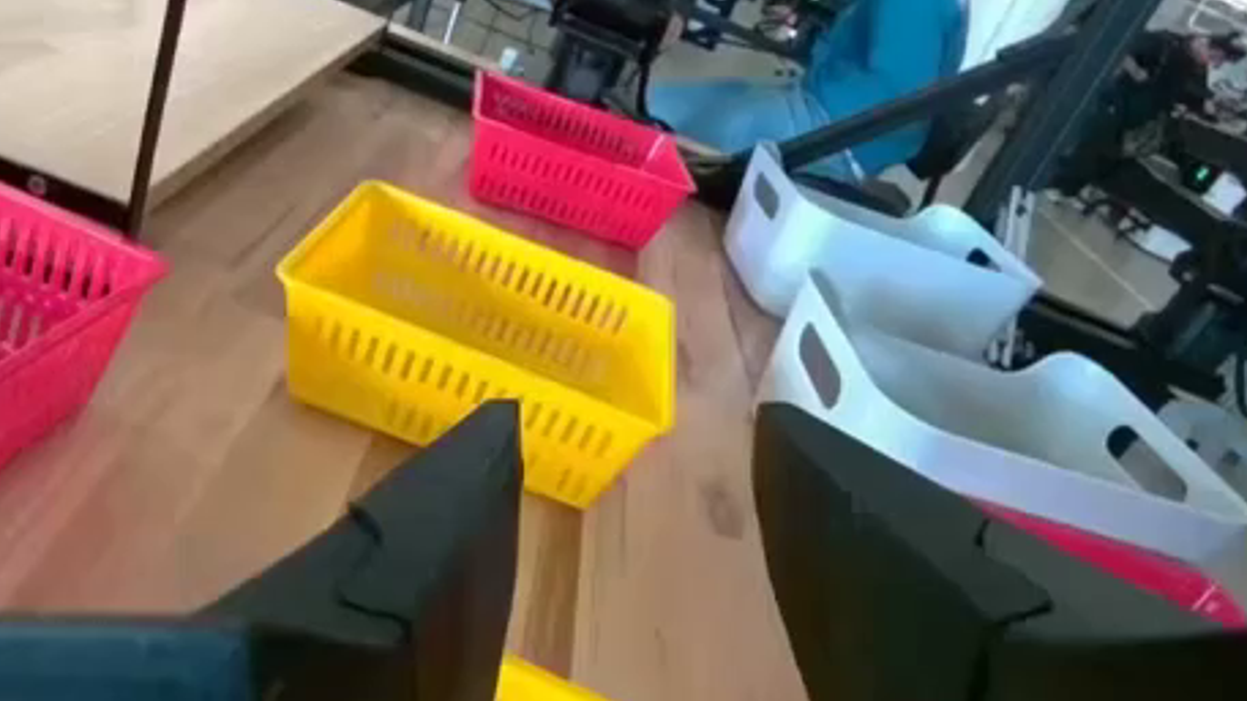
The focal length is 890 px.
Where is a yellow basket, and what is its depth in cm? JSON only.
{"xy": [563, 320], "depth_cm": 41.9}
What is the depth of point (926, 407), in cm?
49.9
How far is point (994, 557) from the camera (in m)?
0.07
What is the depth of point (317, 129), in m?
0.58
